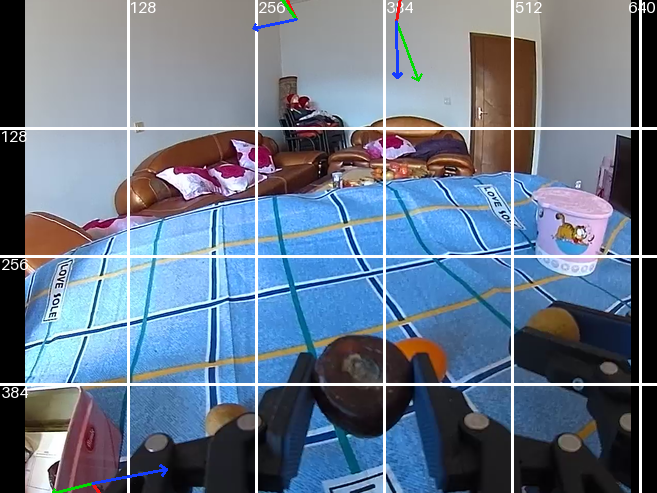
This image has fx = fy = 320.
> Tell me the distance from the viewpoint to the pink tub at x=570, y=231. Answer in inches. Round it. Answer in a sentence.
The camera's distance to the pink tub at x=570, y=231 comes out to 11 inches.
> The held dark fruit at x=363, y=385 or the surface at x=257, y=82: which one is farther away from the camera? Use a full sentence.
Comparing the surface at x=257, y=82 and the held dark fruit at x=363, y=385, the more distant object is the surface at x=257, y=82.
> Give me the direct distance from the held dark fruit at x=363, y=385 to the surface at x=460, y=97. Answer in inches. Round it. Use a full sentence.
The distance of the held dark fruit at x=363, y=385 from the surface at x=460, y=97 is about 169 inches.
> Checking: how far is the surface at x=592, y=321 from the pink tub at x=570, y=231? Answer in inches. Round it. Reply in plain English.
Straight-line distance, the surface at x=592, y=321 to the pink tub at x=570, y=231: 9 inches.
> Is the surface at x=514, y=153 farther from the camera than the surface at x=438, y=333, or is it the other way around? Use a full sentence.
Seen from the camera, of the surface at x=514, y=153 and the surface at x=438, y=333 the further one is the surface at x=514, y=153.
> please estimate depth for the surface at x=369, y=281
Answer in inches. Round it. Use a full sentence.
From the lens, the surface at x=369, y=281 is about 12 inches away.
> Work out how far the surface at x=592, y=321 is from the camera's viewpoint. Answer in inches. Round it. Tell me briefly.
The surface at x=592, y=321 is at a depth of 4 inches.
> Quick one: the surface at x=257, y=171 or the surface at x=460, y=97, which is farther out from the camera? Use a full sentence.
Comparing the surface at x=460, y=97 with the surface at x=257, y=171, the object at greater depth is the surface at x=460, y=97.
